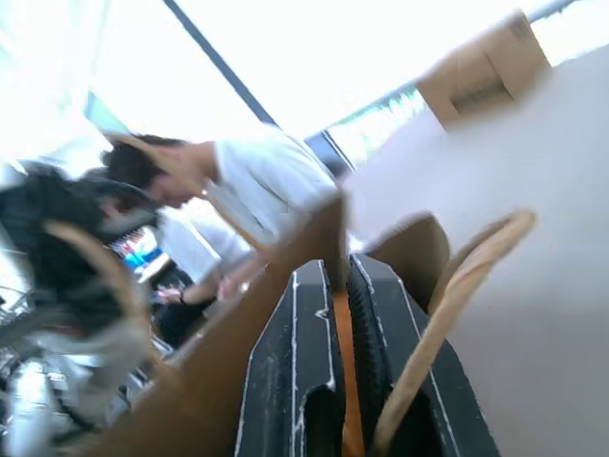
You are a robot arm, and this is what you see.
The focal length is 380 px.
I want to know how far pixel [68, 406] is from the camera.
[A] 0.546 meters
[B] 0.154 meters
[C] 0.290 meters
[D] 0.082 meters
[C] 0.290 meters
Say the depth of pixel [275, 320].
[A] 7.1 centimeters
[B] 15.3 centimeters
[A] 7.1 centimeters
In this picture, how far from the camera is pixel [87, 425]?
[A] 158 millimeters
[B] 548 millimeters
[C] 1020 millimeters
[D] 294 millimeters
[D] 294 millimeters
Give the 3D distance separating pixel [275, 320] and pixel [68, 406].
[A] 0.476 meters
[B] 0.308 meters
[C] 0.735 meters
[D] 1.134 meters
[B] 0.308 meters
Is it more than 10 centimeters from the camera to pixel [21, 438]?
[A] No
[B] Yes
[B] Yes
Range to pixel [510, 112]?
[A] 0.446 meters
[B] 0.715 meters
[A] 0.446 meters
